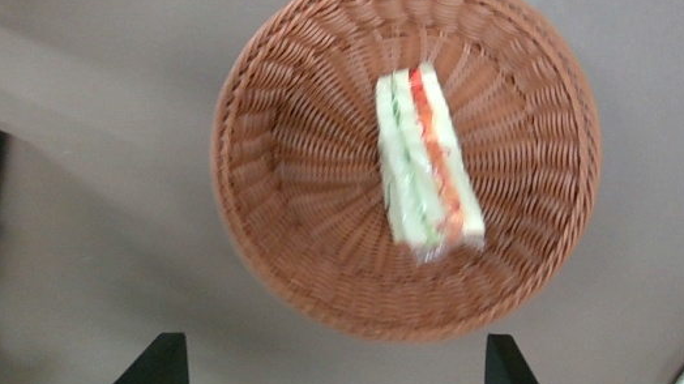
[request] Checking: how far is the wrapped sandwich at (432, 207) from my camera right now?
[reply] About 0.320m.
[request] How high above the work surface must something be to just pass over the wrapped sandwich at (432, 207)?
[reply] About 0.131m.
